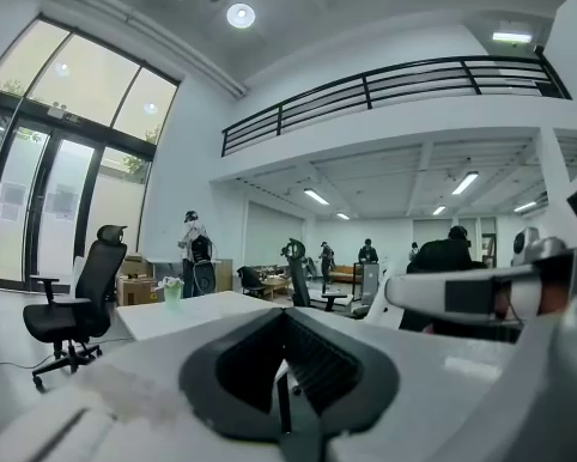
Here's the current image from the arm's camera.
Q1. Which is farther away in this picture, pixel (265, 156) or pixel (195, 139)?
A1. pixel (195, 139)

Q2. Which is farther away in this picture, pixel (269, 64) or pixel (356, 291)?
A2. pixel (356, 291)

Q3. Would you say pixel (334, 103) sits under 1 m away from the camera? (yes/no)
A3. no

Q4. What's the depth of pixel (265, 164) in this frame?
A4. 2.69 m

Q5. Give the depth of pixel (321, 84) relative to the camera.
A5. 2.50 m

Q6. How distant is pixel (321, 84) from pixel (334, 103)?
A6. 0.60 m

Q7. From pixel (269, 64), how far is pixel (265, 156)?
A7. 2.39 m

